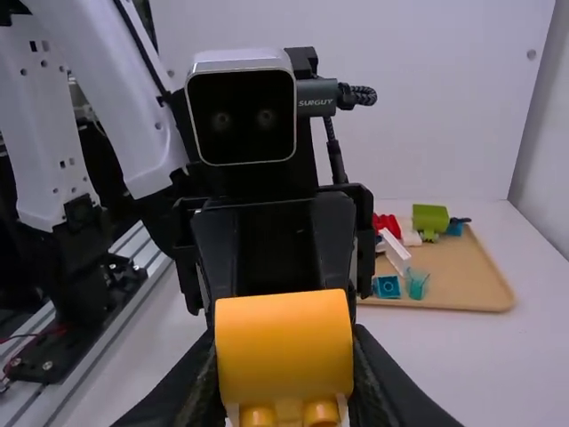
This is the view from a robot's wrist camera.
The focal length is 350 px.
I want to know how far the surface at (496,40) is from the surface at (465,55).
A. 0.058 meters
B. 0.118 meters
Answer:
A.
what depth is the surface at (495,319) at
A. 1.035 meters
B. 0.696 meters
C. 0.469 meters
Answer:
C.
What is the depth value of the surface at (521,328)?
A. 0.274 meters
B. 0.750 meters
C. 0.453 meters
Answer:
C.
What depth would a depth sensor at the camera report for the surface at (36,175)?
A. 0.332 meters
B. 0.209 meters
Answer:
A.
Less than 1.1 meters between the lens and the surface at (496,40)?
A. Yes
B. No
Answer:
A.
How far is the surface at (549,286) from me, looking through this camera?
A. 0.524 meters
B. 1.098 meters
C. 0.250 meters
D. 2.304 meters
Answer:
A.
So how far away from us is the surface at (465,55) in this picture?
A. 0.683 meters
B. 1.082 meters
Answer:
A.
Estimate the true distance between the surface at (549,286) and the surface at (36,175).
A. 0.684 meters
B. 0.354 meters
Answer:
A.
